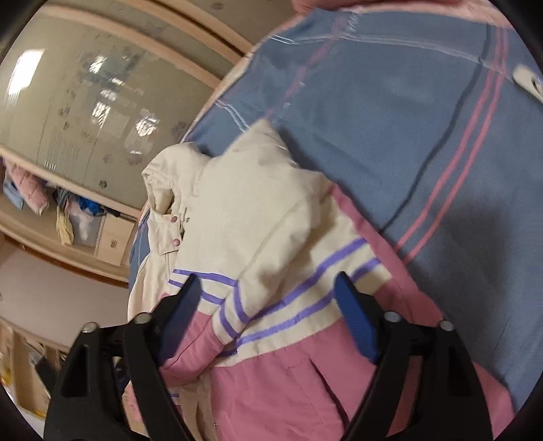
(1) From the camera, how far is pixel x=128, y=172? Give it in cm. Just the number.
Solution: 81
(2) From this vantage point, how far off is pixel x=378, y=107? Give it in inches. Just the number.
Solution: 8
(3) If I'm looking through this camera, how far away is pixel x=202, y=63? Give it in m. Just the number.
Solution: 0.65
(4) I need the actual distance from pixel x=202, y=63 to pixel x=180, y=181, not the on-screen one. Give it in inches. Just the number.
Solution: 24
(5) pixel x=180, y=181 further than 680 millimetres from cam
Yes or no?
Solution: No
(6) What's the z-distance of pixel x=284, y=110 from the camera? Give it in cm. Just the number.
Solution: 36
